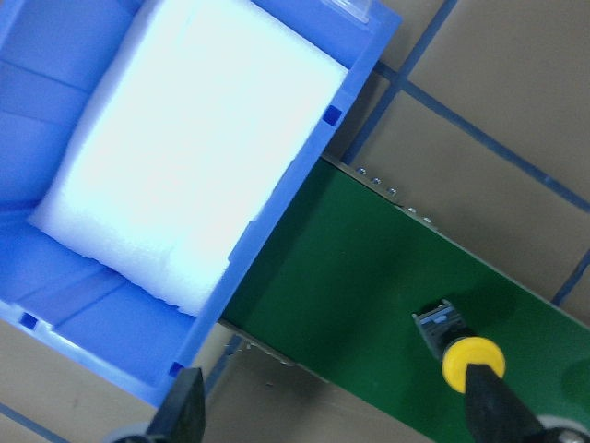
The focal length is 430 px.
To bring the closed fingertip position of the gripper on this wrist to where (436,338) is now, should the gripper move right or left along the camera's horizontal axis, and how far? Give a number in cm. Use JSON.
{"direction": "right", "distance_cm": 9.0}

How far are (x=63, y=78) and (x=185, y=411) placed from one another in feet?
0.940

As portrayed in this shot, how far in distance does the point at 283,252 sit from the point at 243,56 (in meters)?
0.164

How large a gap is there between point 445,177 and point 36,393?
451 millimetres

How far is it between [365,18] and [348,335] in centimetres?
24.1

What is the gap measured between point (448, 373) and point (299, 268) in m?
0.129

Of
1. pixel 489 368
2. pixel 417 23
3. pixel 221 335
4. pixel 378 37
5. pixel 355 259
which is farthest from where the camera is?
pixel 221 335

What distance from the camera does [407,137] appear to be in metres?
0.391

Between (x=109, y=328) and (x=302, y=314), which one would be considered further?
(x=302, y=314)

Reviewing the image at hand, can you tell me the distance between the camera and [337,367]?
343 millimetres

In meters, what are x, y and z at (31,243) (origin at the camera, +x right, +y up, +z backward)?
(-0.216, -0.016, -0.347)

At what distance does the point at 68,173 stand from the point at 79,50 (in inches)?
4.07

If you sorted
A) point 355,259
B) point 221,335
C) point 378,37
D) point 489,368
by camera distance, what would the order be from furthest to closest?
1. point 221,335
2. point 355,259
3. point 378,37
4. point 489,368

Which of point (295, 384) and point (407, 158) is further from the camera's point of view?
point (295, 384)

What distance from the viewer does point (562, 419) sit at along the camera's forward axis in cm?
35.2

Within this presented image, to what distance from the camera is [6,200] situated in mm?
335

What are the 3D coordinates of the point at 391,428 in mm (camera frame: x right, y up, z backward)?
(94, -206, -428)

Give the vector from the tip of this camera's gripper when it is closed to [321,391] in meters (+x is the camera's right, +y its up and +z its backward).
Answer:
(0.011, -0.109, -0.263)

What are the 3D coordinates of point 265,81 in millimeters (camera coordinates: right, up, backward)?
(-26, 117, -354)

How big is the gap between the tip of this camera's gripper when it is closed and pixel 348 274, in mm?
178

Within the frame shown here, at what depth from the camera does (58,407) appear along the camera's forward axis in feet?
1.396

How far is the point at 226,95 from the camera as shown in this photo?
355mm

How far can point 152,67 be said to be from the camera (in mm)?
352

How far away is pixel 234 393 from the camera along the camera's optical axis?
0.423 meters

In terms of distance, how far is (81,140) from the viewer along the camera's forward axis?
0.358 m

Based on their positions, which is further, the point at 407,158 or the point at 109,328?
the point at 407,158

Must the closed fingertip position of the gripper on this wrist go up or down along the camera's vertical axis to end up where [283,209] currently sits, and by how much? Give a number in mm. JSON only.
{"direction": "up", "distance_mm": 66}
